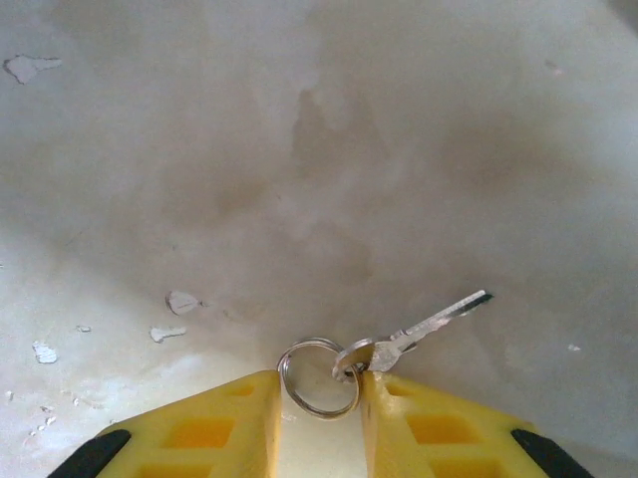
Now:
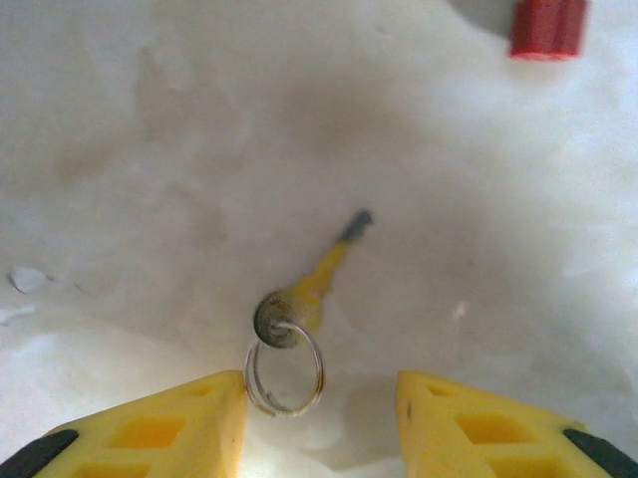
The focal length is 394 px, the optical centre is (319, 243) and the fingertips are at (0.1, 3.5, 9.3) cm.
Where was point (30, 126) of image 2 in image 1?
[197, 164]
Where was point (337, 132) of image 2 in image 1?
[493, 171]
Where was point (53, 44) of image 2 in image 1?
[222, 89]
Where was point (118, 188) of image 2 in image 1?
[270, 222]
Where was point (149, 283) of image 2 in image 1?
[292, 314]
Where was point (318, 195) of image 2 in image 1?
[468, 234]
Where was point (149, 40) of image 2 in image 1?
[310, 83]
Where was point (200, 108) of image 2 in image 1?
[355, 146]
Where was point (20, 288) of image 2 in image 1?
[174, 310]
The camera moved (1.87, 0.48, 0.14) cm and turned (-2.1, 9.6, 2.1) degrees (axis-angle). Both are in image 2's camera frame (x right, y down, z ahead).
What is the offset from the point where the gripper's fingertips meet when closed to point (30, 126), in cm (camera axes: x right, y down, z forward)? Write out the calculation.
Match in image 1: (197, 164)
Lens distortion: small
With the camera's turn undone = (197, 164) rotated by (2.1, -9.6, -2.1) degrees = (115, 149)
Disparity in x = 115 - 30 = 85 px
Pixels from centre = 115 - 319 = -204 px
Depth = (focal length · move right - pixels from centre · move ahead) / disparity = (394 · 1.87 - (-204) · 0.14) / 85 = (736.78 - (-28.56)) / 85 = 765.34 / 85 = 9.0 cm
Right of the camera = (x - centre x) · depth / focal length = (30 - 319) · 9.0 / 394 = -6.6 cm
Down from the camera = (y - centre y) · depth / focal length = (126 - 243) · 9.0 / 394 = -2.7 cm
Offset = (right, down, depth) - fingertips = (-6.6, -2.7, 9.0) - (0.1, 3.5, 9.3) = (-6.7, -6.2, -0.3) cm
Would closing now pinch that exact spot? no
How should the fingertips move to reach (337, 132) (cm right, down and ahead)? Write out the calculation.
Match in image 1: (493, 171)
Lens distortion: small
With the camera's turn undone = (493, 171) rotated by (2.1, -9.6, -2.1) degrees = (417, 156)
Disparity in x = 417 - 337 = 80 px
Pixels from centre = 417 - 319 = 98 px
Depth = (focal length · move right - pixels from centre · move ahead) / disparity = (394 · 1.87 - 98 · 0.14) / 80 = (736.78 - 13.72) / 80 = 723.06 / 80 = 9.0 cm
Right of the camera = (x - centre x) · depth / focal length = (337 - 319) · 9.0 / 394 = 0.4 cm
Down from the camera = (y - centre y) · depth / focal length = (132 - 243) · 9.0 / 394 = -2.5 cm
Offset = (right, down, depth) - fingertips = (0.4, -2.5, 9.0) - (0.1, 3.5, 9.3) = (0.3, -6.0, -0.3) cm
Would closing now pinch that exact spot? no
